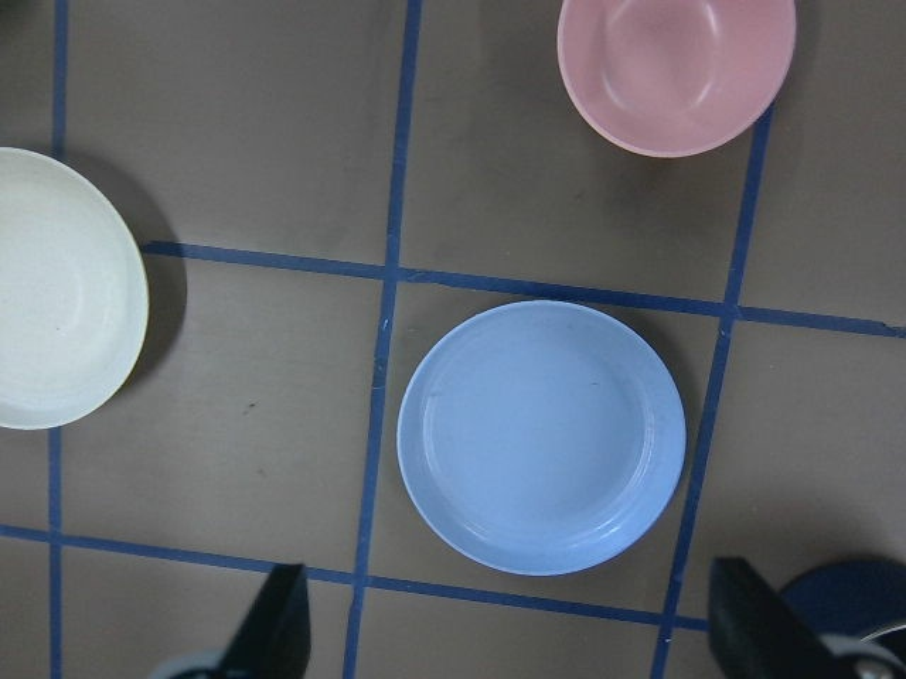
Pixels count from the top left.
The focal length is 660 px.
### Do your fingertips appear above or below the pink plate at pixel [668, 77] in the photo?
below

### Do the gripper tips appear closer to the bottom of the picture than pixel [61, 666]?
nope

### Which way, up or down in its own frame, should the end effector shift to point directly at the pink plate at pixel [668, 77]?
up

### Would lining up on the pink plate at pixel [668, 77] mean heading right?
yep

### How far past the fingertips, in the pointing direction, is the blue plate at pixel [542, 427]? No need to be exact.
approx. 0.32 metres

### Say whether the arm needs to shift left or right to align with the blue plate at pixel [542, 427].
right

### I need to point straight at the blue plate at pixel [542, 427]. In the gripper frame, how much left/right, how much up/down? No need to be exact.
right by 0.05 metres; down by 0.04 metres

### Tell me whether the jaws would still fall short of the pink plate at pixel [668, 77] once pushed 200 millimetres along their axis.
yep

